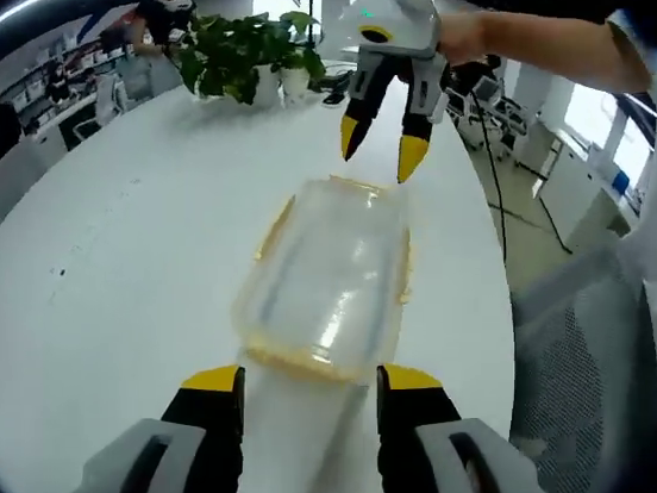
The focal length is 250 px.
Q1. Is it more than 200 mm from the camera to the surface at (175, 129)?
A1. Yes

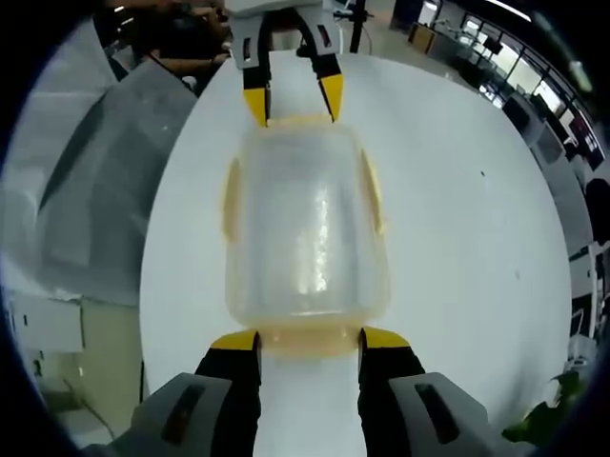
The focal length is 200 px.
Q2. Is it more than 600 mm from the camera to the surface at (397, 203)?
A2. No

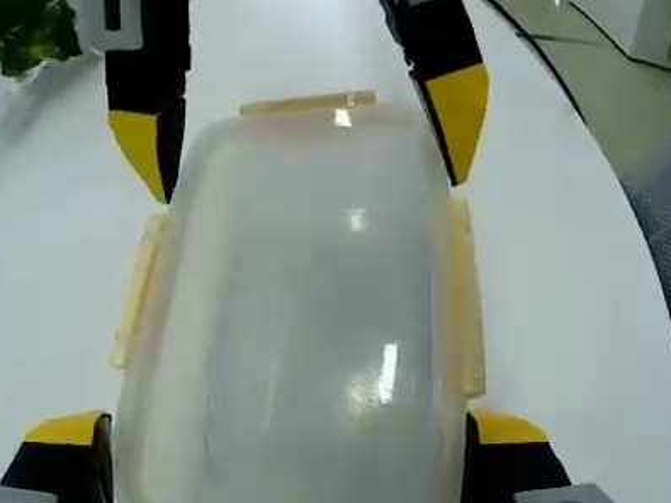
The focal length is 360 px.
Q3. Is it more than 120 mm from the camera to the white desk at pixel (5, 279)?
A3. Yes

